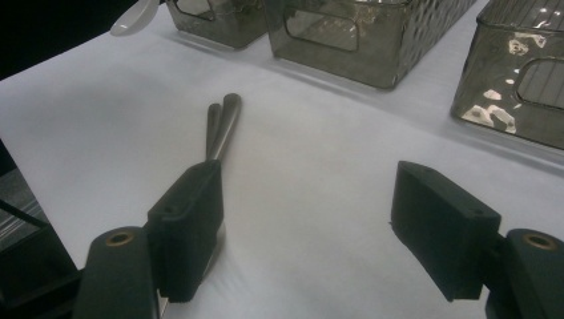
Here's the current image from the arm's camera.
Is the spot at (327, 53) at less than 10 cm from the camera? No.
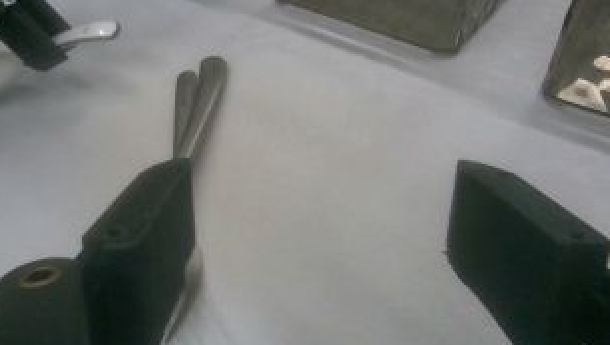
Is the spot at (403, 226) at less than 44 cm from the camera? Yes.
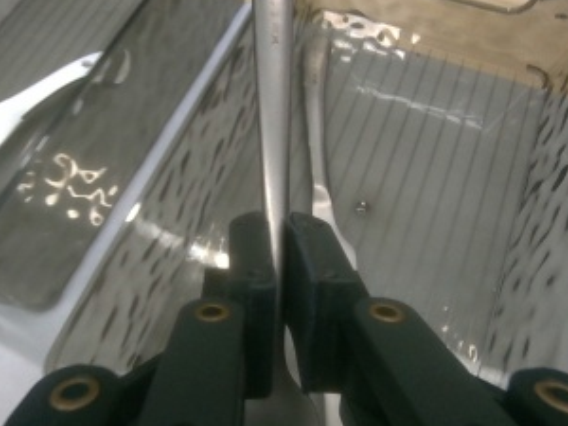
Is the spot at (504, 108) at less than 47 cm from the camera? Yes.
